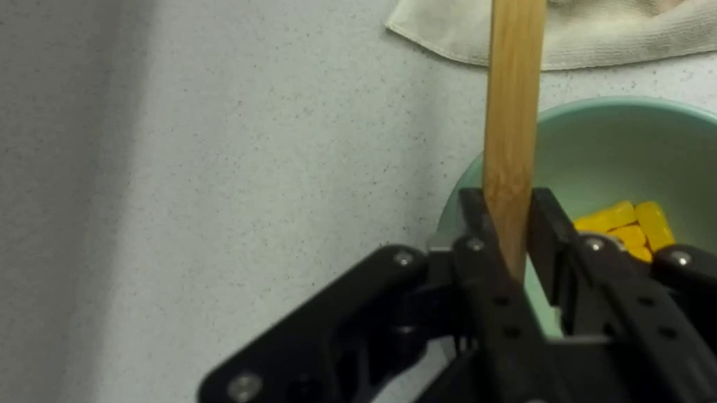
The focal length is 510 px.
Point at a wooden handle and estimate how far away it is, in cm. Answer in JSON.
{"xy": [519, 140], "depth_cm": 16.0}
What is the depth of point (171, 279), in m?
0.415
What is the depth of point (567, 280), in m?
0.130
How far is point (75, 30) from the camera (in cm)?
42.2
